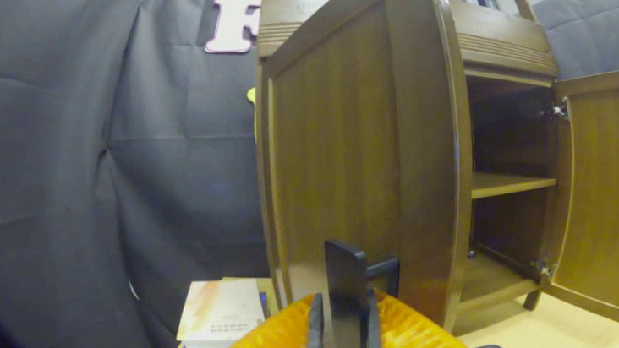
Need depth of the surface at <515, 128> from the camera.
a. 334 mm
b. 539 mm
b
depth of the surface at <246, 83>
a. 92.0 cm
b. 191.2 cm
a
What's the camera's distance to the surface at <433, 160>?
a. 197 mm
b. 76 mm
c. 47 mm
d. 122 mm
d
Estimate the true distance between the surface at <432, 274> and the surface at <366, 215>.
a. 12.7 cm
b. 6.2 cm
b
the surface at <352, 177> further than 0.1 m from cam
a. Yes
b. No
a
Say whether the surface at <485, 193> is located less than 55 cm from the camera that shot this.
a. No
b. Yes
b
